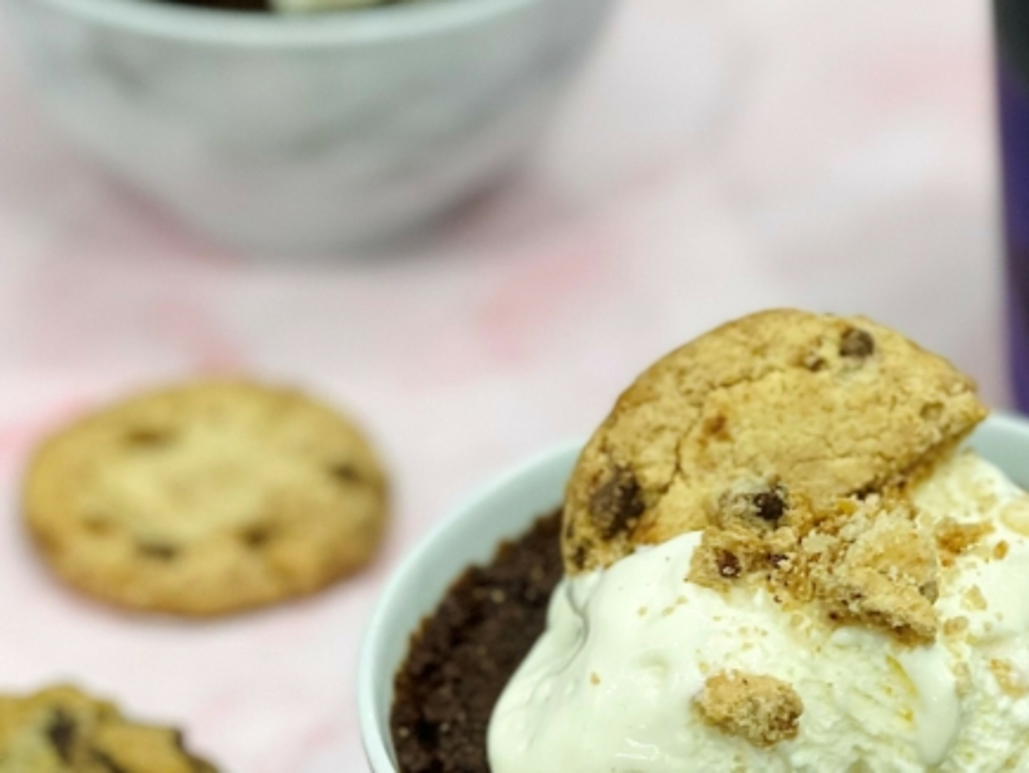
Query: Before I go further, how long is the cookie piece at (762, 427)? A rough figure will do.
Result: Around 0.05 meters, longest side.
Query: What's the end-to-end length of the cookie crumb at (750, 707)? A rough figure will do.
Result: It's 0.01 meters long.
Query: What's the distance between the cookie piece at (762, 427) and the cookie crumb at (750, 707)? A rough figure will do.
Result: Around 0.04 meters.
